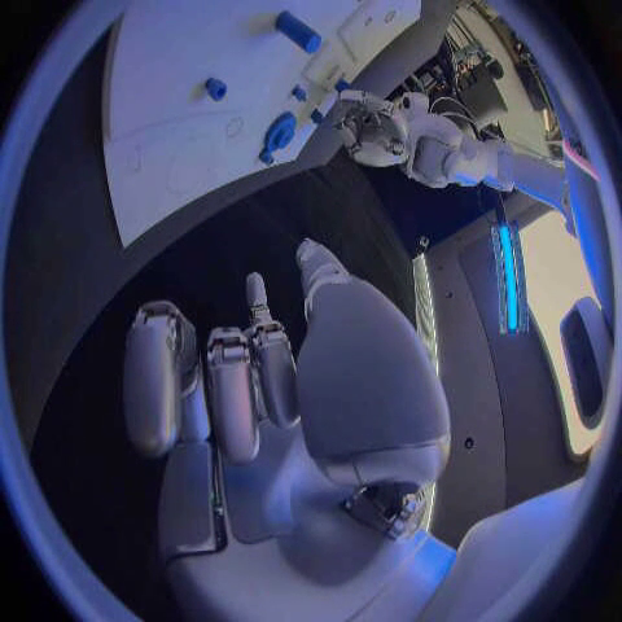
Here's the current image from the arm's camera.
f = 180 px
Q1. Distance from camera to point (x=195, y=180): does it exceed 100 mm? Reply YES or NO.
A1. YES.

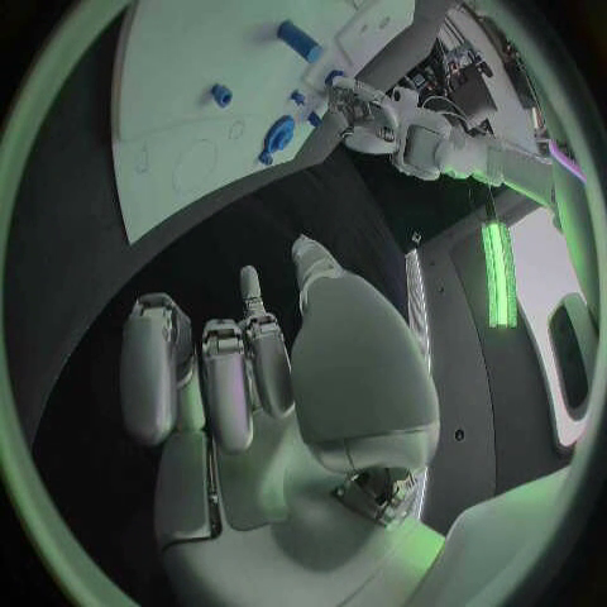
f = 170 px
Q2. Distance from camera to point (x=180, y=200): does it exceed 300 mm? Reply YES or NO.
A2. NO.

